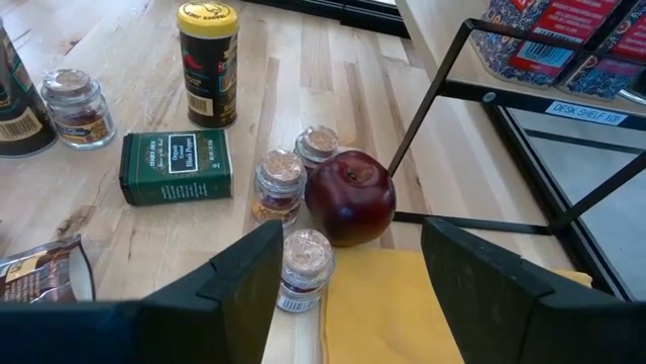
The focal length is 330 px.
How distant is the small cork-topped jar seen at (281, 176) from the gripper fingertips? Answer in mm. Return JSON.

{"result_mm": 134}

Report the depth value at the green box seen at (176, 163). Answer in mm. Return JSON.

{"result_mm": 256}

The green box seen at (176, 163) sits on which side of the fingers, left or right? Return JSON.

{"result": "left"}

